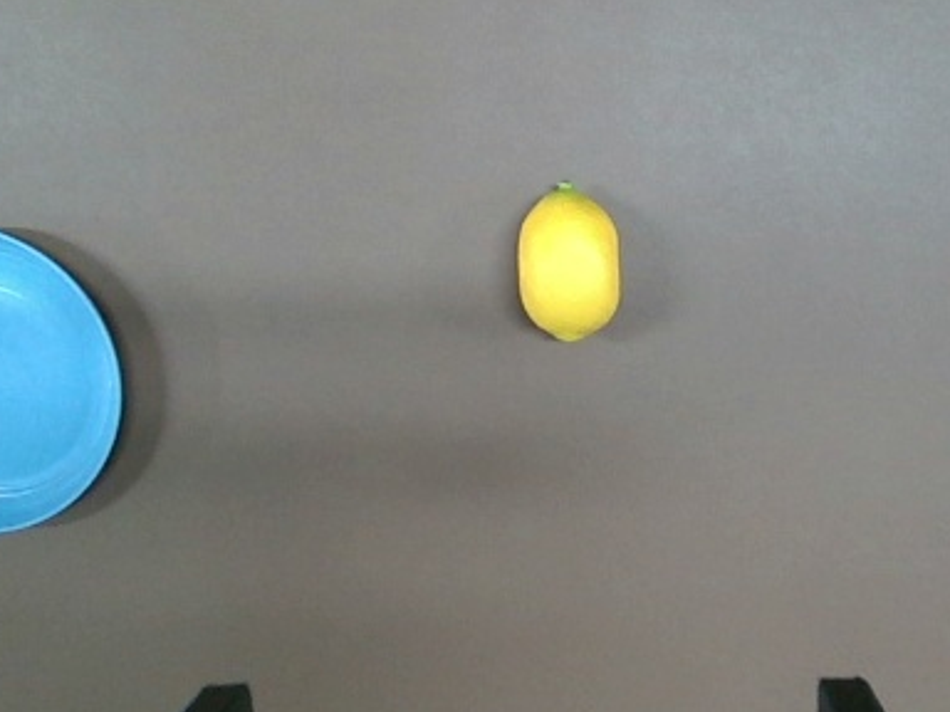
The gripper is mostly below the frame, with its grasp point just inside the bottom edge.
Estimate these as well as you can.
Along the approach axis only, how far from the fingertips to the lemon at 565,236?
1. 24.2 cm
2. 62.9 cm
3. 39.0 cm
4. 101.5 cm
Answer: 3.
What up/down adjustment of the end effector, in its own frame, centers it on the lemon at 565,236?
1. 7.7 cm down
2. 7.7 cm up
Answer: 2.
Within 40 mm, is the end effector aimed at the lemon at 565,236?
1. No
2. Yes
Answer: 1.
